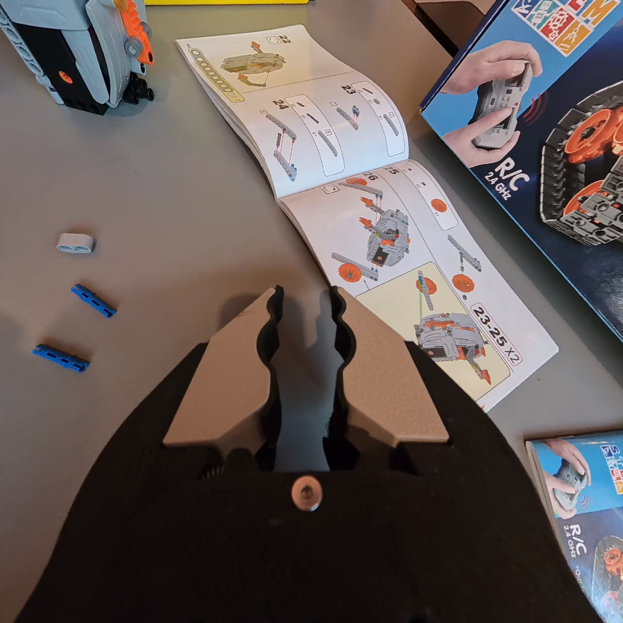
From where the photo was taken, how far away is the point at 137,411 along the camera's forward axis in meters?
0.070

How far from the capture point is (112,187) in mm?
166

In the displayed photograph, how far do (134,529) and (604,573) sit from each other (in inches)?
8.89

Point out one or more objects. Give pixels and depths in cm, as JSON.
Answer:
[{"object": "small grey link", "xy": [76, 242], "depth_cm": 14.4}, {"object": "grey table", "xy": [168, 168], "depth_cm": 17.8}]

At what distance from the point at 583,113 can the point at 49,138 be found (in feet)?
1.081

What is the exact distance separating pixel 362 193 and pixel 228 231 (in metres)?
0.098

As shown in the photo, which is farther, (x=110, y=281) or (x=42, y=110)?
(x=42, y=110)

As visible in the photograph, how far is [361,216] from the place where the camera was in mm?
180

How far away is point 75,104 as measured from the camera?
179 mm

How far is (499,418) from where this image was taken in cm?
15.8

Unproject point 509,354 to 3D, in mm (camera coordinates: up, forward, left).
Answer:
(-28, 174, -132)

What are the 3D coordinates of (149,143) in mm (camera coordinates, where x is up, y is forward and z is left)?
(118, 183, 114)

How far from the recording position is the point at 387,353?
3.51 inches

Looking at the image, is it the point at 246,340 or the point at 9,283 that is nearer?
the point at 246,340

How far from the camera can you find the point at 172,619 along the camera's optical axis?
3.7cm

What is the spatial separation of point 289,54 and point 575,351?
33.5 centimetres

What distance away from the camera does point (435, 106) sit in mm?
202

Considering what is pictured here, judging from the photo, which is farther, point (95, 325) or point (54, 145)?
point (54, 145)
